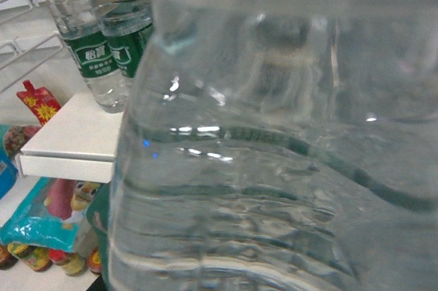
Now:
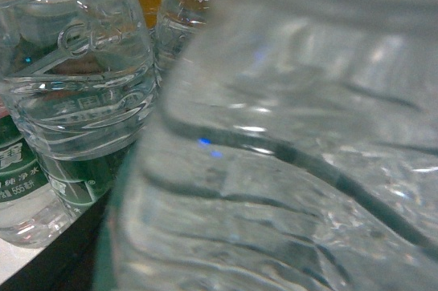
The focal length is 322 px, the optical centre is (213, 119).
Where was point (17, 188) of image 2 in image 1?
[104, 69]
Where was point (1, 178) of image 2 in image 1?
[97, 62]
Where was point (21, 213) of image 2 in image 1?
[106, 85]
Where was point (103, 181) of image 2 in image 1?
[132, 48]
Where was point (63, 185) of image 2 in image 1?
[118, 53]
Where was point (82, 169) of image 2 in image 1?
[123, 42]
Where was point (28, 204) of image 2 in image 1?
[109, 80]
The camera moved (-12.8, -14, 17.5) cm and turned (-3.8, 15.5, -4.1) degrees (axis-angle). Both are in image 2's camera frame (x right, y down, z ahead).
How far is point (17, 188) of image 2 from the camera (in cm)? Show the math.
Match in image 1: (104, 69)
Lens distortion: small
With the camera's turn undone = (104, 69) rotated by (3.8, -15.5, 4.1) degrees = (-3, 25)
Shift in y = 25 - 188 = -163 px
Pixels from centre = 25 - 119 = -94 px
Depth = (focal length * move down - pixels from centre * move ahead) / shift = (322 * (-14) - (-94) * 17.5) / (-163) = (-4508 - (-1645)) / (-163) = -2863 / (-163) = 17.6 cm
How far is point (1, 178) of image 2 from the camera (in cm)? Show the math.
Match in image 1: (97, 62)
Lens distortion: small
With the camera's turn undone = (97, 62) rotated by (3.8, -15.5, 4.1) degrees = (-12, 16)
Shift in y = 16 - 178 = -162 px
Pixels from centre = 16 - 119 = -103 px
Depth = (focal length * move down - pixels from centre * move ahead) / shift = (322 * (-14) - (-103) * 17.5) / (-162) = (-4508 - (-1802.5)) / (-162) = -2705.5 / (-162) = 16.7 cm
